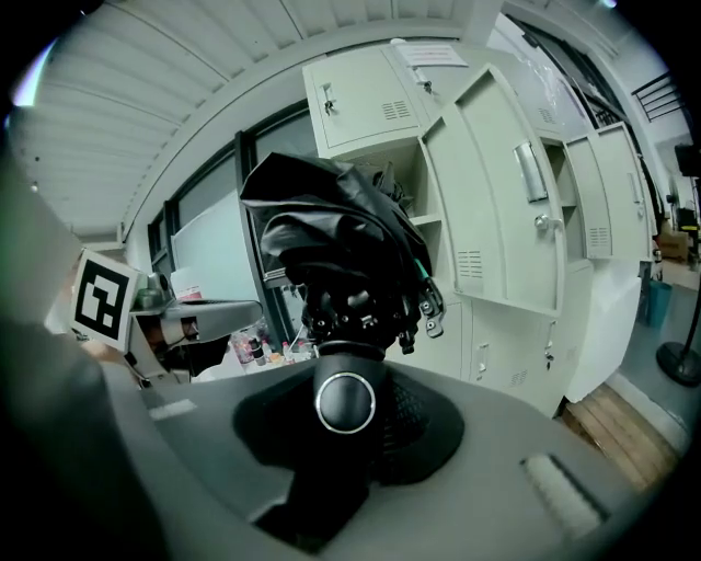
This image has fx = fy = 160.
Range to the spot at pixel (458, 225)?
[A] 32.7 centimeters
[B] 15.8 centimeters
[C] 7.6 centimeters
A
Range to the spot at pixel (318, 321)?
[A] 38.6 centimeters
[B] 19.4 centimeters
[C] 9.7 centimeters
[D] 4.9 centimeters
C
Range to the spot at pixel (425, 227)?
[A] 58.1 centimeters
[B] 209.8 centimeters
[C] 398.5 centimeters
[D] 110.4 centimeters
A
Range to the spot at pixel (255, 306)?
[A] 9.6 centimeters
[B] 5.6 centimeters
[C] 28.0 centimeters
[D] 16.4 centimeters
D
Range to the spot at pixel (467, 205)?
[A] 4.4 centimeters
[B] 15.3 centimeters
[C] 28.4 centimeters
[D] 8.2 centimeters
C
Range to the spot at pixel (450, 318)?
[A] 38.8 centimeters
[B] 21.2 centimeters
A
